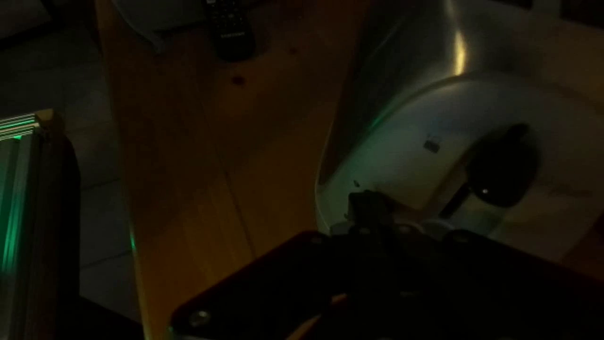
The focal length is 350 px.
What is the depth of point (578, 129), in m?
0.12
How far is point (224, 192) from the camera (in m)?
0.29
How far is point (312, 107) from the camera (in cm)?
34.6
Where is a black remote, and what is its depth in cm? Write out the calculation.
Position in the image: (231, 34)
Edge pixels: (210, 33), (249, 23)
Apparent size = √((249 − 210)² + (33 − 23)²) = 40 px
Real size ≈ 4.3 cm
Depth = focal length × real size ÷ apparent size = 350 × 4.3 ÷ 40 = 37.6 cm
